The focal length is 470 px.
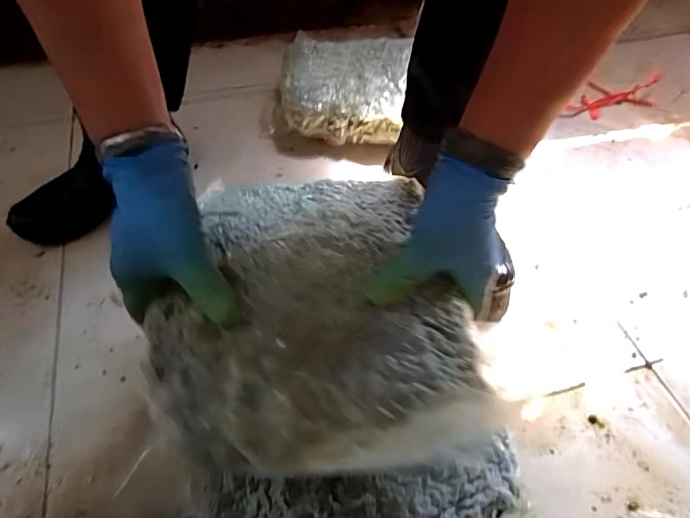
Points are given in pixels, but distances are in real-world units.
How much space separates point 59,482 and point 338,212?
342 mm

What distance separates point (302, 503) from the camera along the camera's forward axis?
350mm

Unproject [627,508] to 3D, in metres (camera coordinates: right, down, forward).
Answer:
(0.250, 0.221, 0.415)

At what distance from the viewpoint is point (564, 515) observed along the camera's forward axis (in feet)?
1.340

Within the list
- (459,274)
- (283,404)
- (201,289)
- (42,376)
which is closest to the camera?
(283,404)

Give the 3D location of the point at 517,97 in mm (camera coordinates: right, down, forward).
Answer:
(112, -105, 306)

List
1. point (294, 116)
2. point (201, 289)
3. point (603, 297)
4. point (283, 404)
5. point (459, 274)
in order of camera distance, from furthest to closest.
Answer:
point (294, 116) > point (603, 297) > point (459, 274) > point (201, 289) > point (283, 404)

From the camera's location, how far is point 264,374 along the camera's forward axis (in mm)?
277

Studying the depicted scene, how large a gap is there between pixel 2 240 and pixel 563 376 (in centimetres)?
66.7

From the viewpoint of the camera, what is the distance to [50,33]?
0.276 meters

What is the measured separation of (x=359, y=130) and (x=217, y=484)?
0.487 meters

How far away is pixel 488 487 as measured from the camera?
35.7cm

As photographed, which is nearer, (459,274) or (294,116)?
(459,274)

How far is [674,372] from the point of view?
507 mm

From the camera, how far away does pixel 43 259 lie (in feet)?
1.845

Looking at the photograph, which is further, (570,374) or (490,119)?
(570,374)

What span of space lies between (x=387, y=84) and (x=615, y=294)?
1.396 ft

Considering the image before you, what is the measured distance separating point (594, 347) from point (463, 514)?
0.265 m

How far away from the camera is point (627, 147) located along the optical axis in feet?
2.530

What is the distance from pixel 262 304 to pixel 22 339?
0.346m

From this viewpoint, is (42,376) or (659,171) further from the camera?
(659,171)

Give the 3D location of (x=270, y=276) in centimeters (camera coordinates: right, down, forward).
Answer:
(-5.4, 1.2, 33.9)

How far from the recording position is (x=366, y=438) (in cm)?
26.4
